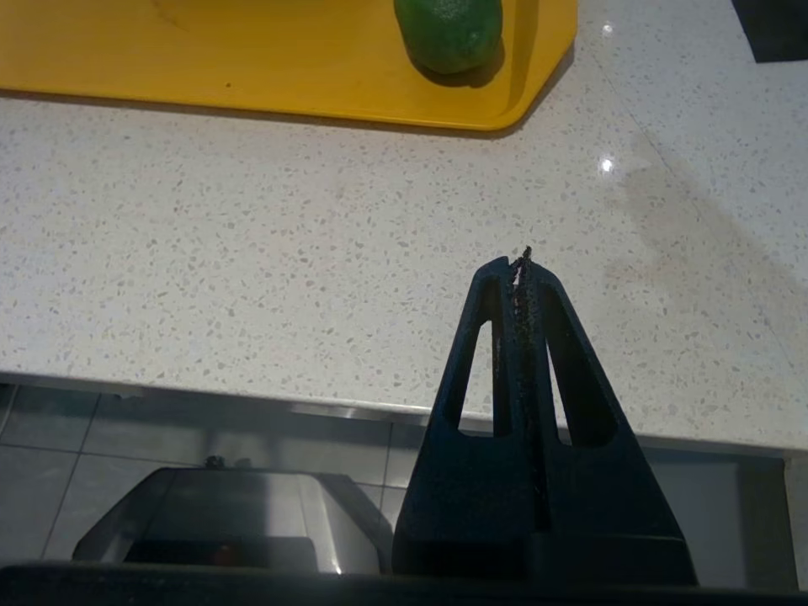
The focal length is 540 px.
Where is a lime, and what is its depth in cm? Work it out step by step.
Location: (449, 29)
Opposite edges: (402, 37), (500, 37)
Size in the image = 500 − 402 = 98 px
Physical size ≈ 5.8 cm
Depth = focal length × physical size ÷ size in the image = 540 × 5.8 ÷ 98 = 32.0 cm
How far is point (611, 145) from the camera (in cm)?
34.1
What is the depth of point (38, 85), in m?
0.33
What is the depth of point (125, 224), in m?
0.31
